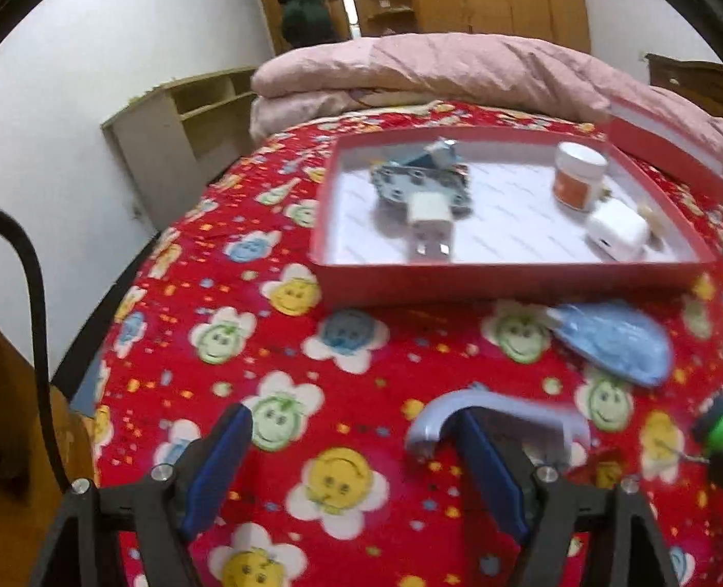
> Give the 3D distance separating the spot at pixel <401, 167> and the spot at pixel <550, 184>.
Roughly 133 mm in a straight line.
> Let me know the depth of the spot at pixel <545, 545>.
I'd say 42 mm.
> Looking at this photo, what's the depth of the spot at pixel <401, 167>?
Somewhere near 213 mm.
